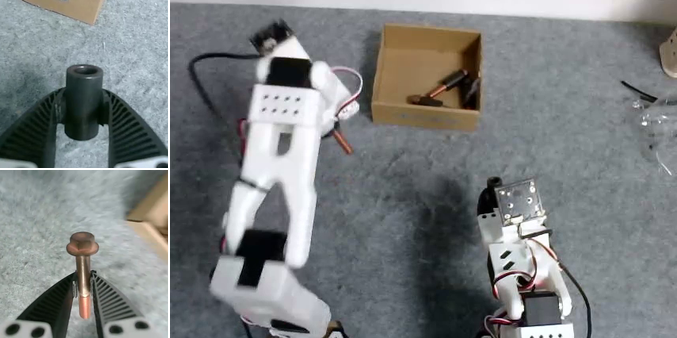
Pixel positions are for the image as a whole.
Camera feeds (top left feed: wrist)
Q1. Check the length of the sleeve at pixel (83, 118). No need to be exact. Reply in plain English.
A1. It's about 4 cm long.

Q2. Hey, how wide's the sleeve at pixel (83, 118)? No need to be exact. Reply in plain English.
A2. 2 cm

